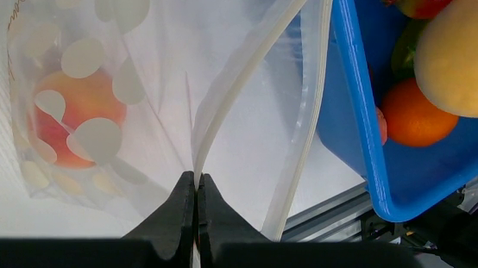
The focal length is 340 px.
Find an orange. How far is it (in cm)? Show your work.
Pixel: (418, 124)
Edges: (386, 94), (438, 140)
Size in the image = √((438 − 386)² + (140 − 94)²) = 69 px
Actual size ≈ 6.9 cm
Distance = focal length × actual size / size in the image = 340 × 6.9 / 69 = 34.0 cm
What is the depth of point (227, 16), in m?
0.323
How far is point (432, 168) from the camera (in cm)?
34.5
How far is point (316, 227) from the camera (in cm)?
46.4
